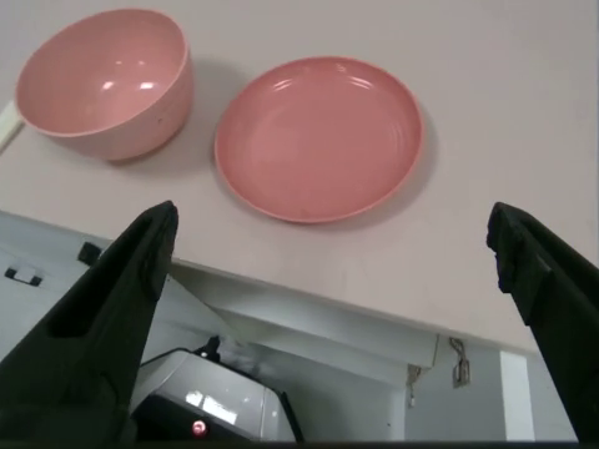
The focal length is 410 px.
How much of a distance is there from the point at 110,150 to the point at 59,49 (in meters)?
0.121

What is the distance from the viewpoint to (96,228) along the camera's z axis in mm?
339

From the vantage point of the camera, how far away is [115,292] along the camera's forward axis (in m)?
0.086

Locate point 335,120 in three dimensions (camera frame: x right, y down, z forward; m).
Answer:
(0.031, -0.090, 0.351)

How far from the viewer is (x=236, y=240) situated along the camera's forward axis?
0.314 metres

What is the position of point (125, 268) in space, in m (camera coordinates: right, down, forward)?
(-0.039, 0.010, 0.091)

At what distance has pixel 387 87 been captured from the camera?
0.341 meters

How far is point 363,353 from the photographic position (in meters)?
0.861

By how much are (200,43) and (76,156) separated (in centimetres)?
16.7

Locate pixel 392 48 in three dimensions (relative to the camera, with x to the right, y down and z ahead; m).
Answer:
(0.087, -0.165, 0.377)

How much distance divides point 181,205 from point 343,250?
0.457 feet

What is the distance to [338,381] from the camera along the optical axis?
96.5 centimetres

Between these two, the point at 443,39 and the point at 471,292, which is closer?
the point at 471,292

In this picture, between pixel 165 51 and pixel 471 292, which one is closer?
pixel 471 292

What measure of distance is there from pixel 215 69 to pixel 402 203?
0.231 m

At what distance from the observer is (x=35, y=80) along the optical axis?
342mm

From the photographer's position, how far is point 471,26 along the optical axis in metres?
0.375

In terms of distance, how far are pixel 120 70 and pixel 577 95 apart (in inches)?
15.85

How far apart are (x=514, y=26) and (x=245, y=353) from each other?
0.902 meters

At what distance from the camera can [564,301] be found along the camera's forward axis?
8.4cm
